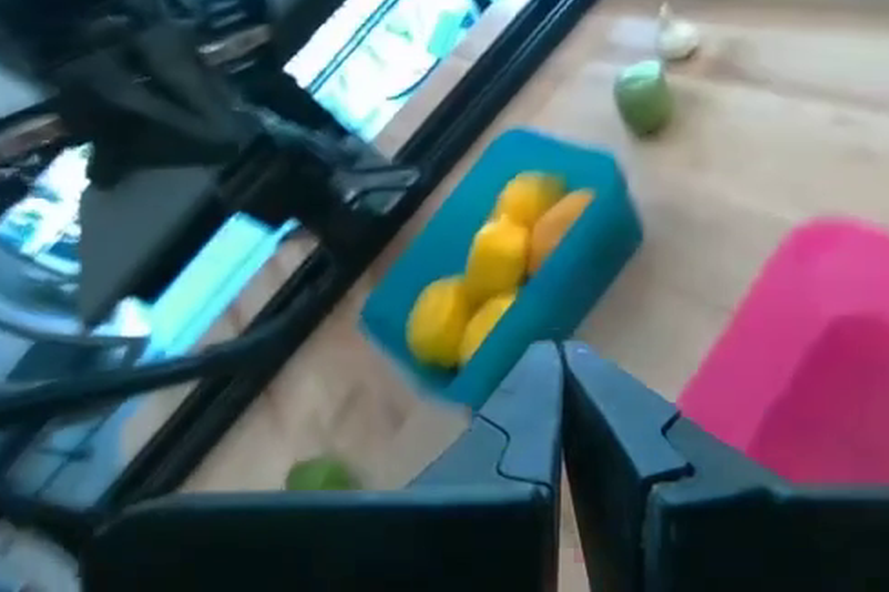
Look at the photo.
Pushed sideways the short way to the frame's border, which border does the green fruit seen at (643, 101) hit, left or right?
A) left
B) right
B
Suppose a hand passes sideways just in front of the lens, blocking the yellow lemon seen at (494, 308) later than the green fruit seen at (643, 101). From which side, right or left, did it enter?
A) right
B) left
A
